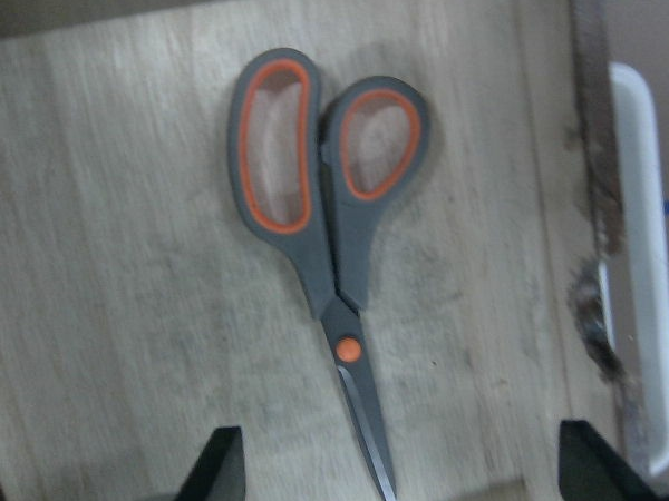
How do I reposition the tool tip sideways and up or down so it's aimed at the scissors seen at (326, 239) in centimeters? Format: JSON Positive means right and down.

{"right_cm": -2.5, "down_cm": -5.6}

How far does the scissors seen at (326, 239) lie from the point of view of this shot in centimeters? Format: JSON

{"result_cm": 20.4}

